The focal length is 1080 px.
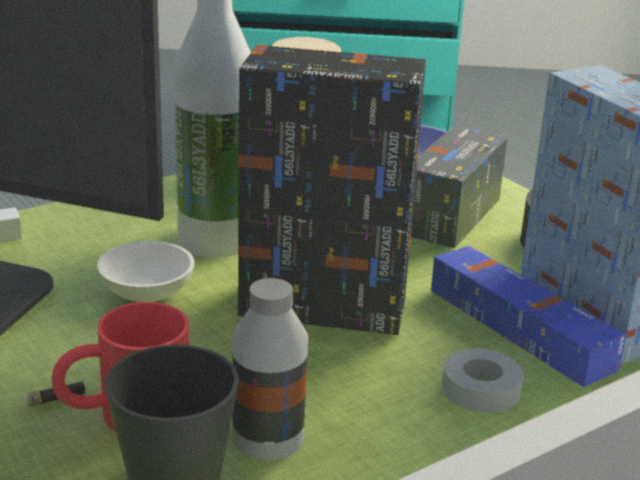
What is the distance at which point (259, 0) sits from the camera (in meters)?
2.686

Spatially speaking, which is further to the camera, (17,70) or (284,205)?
(284,205)

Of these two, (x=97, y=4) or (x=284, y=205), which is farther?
(x=284, y=205)

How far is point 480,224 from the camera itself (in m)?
1.155

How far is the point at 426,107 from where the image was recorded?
9.159ft

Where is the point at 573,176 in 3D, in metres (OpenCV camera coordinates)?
(0.219, -0.055, 0.933)

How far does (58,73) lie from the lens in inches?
31.82

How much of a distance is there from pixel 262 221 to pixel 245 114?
0.317ft

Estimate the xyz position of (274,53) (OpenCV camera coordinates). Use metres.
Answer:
(-0.038, -0.155, 0.897)

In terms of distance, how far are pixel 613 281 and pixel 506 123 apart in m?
2.950

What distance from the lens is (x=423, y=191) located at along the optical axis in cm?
109.2

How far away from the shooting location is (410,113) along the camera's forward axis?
2.809ft

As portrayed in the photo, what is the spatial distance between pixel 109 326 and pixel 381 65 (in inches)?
11.86

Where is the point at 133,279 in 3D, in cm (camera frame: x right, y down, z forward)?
(-17.5, 3.7, 101.2)

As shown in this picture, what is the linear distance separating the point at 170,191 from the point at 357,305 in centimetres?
34.1

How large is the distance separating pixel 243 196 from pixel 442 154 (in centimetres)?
29.1

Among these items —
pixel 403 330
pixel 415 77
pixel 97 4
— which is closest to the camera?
pixel 97 4

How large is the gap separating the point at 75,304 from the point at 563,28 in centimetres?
362.5

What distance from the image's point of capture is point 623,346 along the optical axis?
2.962ft

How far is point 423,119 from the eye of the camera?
2.807 m

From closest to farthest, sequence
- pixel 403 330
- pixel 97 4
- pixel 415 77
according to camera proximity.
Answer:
pixel 97 4, pixel 415 77, pixel 403 330

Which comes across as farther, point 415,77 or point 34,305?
point 34,305

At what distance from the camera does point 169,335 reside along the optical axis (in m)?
0.839
